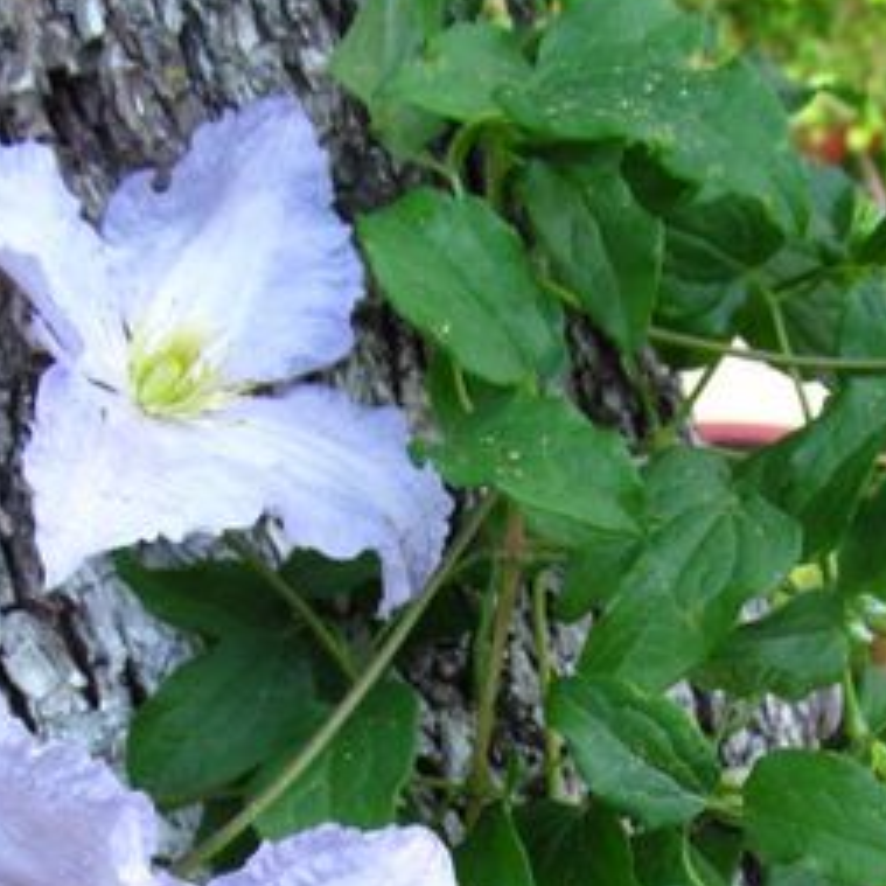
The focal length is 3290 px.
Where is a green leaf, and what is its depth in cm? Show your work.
Pixel: (660, 96)
Edges: (548, 33), (803, 187)
Size in the image = sqrt((803 - 548)^2 + (187 - 33)^2) = 298 px
Real size ≈ 4.8 cm
Depth = focal length * real size / size in the image = 3290 * 4.8 / 298 = 53.0 cm
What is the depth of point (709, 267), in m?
0.607
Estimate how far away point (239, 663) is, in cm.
57.0
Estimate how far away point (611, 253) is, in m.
0.552
